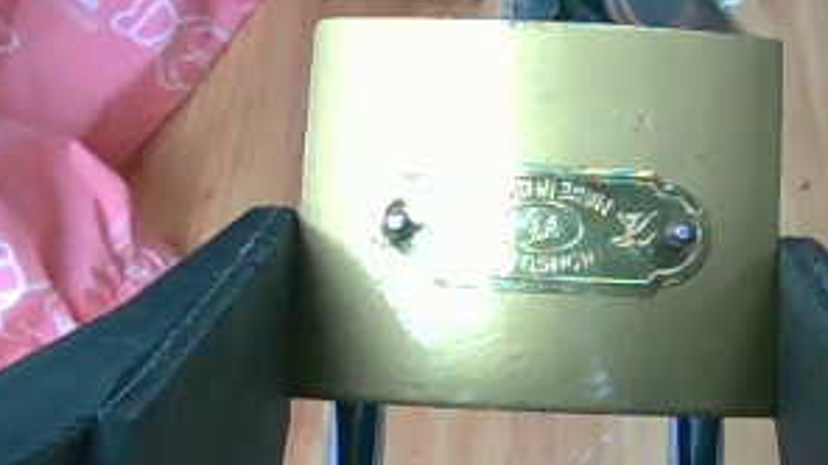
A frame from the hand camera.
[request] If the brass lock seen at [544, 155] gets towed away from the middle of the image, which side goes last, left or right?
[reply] Left
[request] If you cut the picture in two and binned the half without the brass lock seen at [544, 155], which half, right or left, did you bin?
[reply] Left
